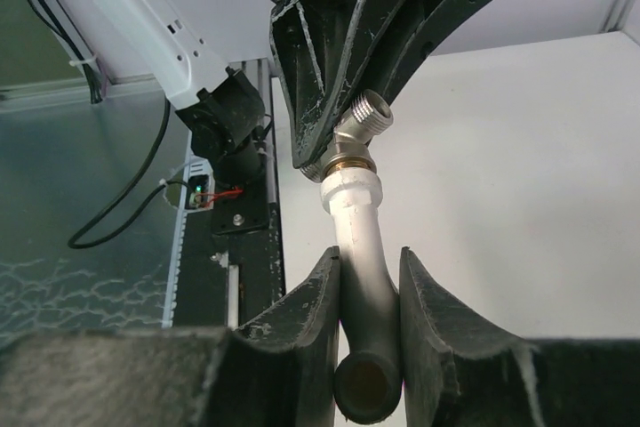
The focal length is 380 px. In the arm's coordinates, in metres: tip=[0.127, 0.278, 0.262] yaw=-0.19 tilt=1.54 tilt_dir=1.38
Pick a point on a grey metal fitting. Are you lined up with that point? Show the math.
Grey metal fitting: pixel (366, 119)
Where the gripper would land if it went straight down: (372, 257)
Offset right in the image: about -0.001 m
Offset up in the image: about 0.060 m
Image right, in the arm's axes = (cos(yaw), sin(yaw)) = (cos(-0.19), sin(-0.19)) = (0.982, -0.189)
Image up, in the arm's axes = (-sin(yaw), cos(yaw)) = (0.189, 0.982)
Move = offset right * image right + offset up * image up = -0.001 * (0.982, -0.189) + 0.060 * (0.189, 0.982) = (0.010, 0.059) m
New position = tip + move = (0.127, 0.278) + (0.010, 0.059) = (0.137, 0.337) m
Distance to move = sqrt(0.010^2 + 0.059^2) = 0.060 m
Lined up (within 0.02 m)? 0.060 >= 0.02, so no
